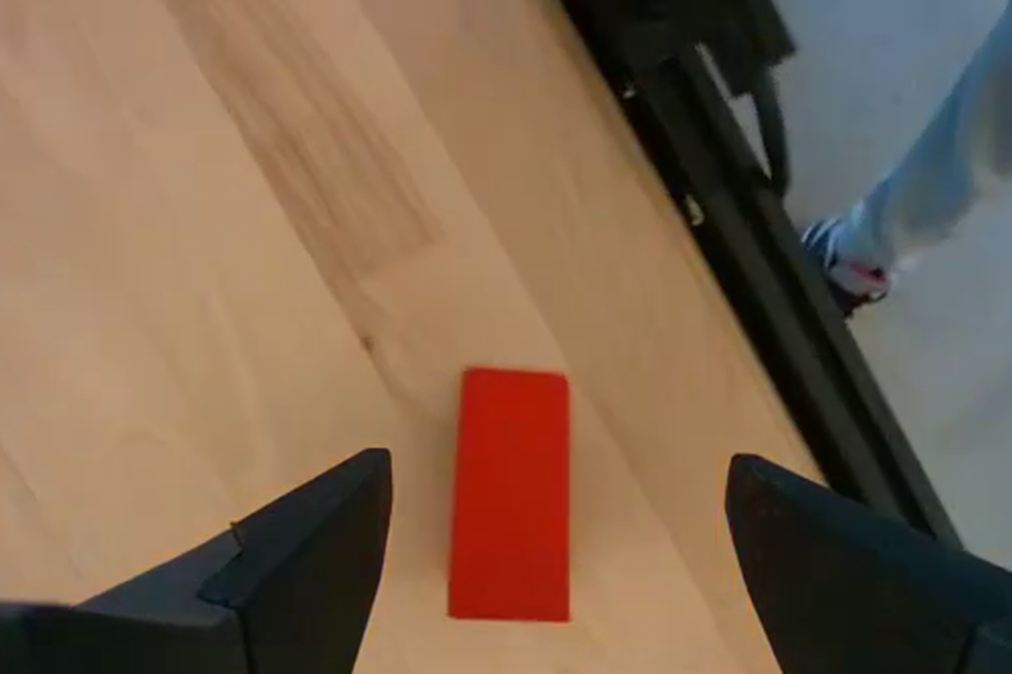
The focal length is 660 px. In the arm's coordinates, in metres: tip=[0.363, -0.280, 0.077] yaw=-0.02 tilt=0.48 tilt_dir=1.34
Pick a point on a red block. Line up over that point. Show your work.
Red block: pixel (514, 495)
Going straight down, the gripper lands at: (505, 471)
Error right in the picture ≈ 0.002 m
Error up in the picture ≈ -0.006 m
Picture right, in the arm's axes = (cos(yaw), sin(yaw)) = (cos(-0.02), sin(-0.02)) = (1.000, -0.020)
Picture up, in the arm's axes = (-sin(yaw), cos(yaw)) = (0.020, 1.000)
Move = error right × picture right + error up × picture up = 0.002 × (1.000, -0.020) + (-0.006) × (0.020, 1.000) = (0.002, -0.006) m
Target = tip + move = (0.363, -0.280) + (0.002, -0.006) = (0.365, -0.286) m
Distance to move = √(0.002² + (-0.006)²) = 0.006 m
Lined up to begin with (within 0.02 m)? 0.006 < 0.02, so yes
